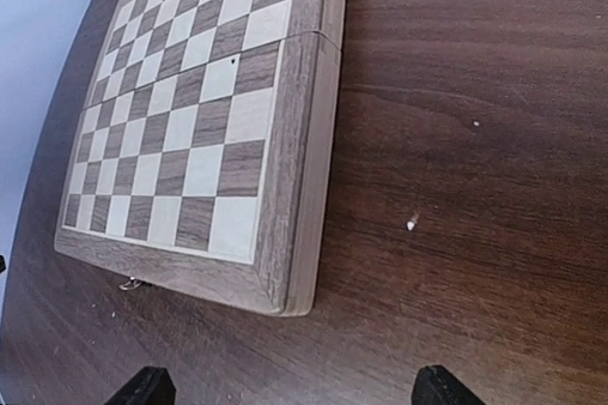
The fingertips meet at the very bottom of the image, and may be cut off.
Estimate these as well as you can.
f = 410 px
In this image, the board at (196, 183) sits on the gripper's left.
The board lies at roughly 23.2 cm from the camera.
